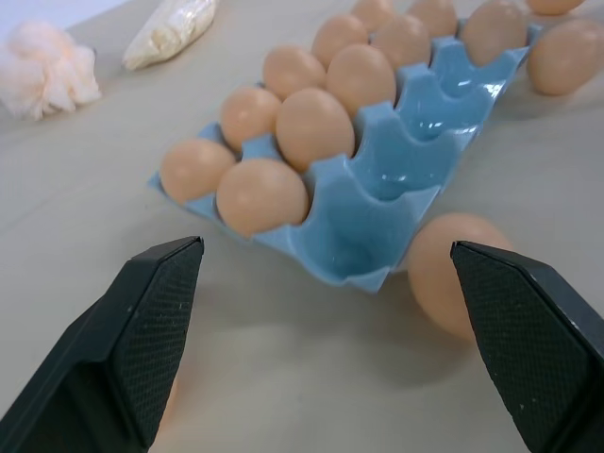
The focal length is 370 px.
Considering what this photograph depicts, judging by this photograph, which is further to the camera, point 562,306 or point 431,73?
point 431,73

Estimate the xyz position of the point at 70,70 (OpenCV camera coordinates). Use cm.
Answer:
(-22.7, -15.5, 36.2)

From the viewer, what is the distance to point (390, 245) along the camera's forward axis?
0.544 feet

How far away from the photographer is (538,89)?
9.60 inches

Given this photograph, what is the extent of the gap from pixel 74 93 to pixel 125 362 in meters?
0.396

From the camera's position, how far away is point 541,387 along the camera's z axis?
0.067 m

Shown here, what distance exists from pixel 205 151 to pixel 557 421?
0.168 meters

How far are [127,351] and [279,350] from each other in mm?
106

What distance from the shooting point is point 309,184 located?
7.07 inches

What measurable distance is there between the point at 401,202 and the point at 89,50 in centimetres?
37.3

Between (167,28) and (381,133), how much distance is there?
311 millimetres

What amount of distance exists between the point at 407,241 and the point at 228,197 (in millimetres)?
78

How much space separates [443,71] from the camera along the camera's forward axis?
9.27 inches

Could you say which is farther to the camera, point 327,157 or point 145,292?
point 327,157

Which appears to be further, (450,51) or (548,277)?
(450,51)

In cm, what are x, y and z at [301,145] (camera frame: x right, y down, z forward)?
(0.0, -4.1, 18.5)

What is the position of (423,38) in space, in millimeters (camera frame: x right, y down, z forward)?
(78, -121, 234)

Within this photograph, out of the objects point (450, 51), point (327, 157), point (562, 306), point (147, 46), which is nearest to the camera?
point (562, 306)

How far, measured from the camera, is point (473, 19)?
24.6 cm

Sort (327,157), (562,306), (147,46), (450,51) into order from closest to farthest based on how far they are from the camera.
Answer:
(562,306) → (327,157) → (450,51) → (147,46)

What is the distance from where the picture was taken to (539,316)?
0.220ft

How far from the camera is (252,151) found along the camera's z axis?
0.193 m

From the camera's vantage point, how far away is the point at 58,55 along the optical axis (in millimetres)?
360
